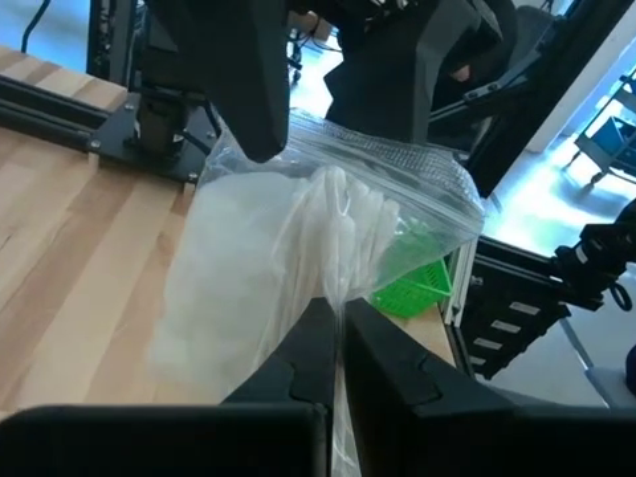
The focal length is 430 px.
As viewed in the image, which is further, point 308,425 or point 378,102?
point 378,102

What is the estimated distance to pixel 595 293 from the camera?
0.611 meters

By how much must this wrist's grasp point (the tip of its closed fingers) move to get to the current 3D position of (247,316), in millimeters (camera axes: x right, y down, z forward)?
(-29, 4, 24)

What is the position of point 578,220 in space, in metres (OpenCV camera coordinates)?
(2.007, -0.138, 3.361)

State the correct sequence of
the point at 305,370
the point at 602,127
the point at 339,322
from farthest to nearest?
the point at 602,127 → the point at 339,322 → the point at 305,370

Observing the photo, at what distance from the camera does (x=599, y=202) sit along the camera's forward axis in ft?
12.875

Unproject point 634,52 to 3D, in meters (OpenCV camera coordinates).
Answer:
(2.714, -1.601, 3.761)

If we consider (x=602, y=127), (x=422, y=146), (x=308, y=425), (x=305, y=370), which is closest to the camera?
(x=308, y=425)

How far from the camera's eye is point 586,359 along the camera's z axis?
6.971ft

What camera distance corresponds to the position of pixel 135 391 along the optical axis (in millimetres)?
294

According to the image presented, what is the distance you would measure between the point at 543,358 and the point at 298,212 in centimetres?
222.3

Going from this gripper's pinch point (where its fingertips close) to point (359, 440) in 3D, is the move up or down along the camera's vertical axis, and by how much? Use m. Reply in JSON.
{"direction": "down", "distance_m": 0.020}

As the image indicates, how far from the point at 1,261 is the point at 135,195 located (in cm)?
14.6

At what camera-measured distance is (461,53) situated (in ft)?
0.608

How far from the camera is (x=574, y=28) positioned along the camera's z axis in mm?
402

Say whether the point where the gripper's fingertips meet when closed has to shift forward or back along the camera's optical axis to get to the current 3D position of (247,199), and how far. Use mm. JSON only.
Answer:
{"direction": "forward", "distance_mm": 27}

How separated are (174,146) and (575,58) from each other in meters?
0.418

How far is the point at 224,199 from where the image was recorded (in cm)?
14.2

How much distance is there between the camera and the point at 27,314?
1.000ft

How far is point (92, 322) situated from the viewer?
32.0cm

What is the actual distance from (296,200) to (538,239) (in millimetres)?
3072

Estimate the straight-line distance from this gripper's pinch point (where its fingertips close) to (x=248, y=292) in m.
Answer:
0.037

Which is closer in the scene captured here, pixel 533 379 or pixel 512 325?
pixel 512 325

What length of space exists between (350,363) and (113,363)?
272mm

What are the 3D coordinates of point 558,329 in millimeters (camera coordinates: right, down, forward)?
(1239, 469, 2238)
